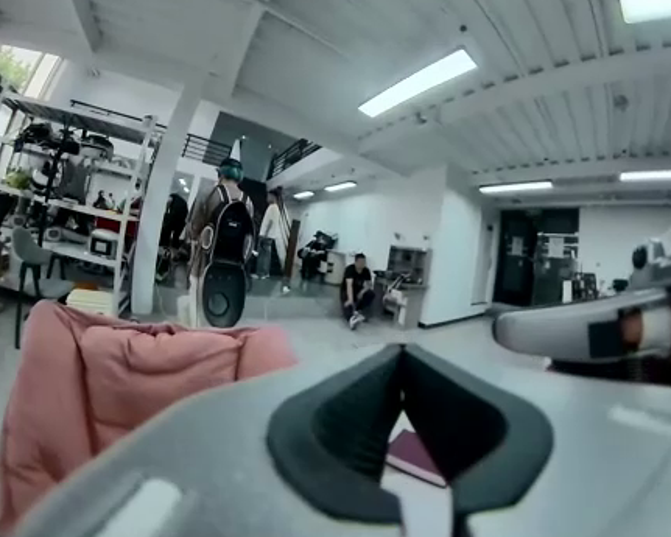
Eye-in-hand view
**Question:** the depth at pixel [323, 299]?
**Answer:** About 359 cm.

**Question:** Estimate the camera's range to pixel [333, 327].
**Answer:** About 320 cm.

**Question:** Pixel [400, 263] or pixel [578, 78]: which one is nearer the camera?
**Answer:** Pixel [578, 78].

